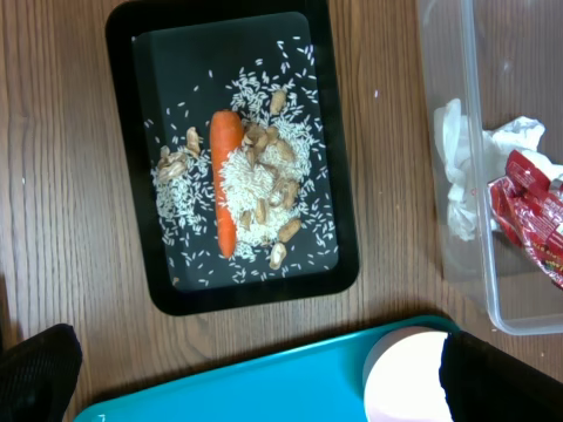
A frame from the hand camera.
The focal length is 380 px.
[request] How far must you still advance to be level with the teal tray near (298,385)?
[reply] 19.5 centimeters
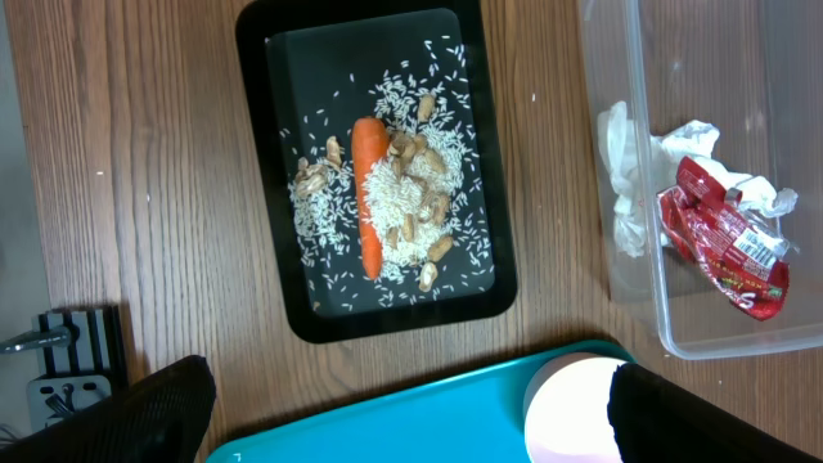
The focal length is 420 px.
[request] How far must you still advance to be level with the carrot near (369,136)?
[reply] 25.8 centimeters
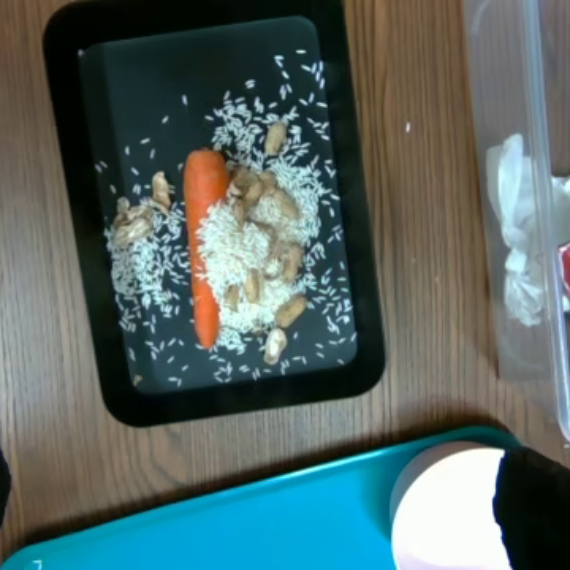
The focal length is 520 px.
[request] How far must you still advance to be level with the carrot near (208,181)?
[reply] 25.5 centimeters
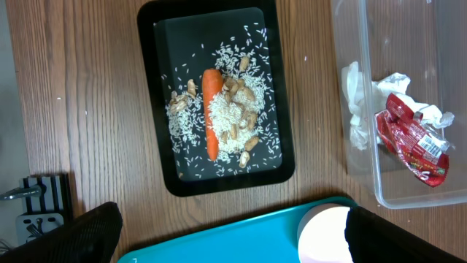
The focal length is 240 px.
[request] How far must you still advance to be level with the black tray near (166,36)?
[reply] 30.6 centimeters
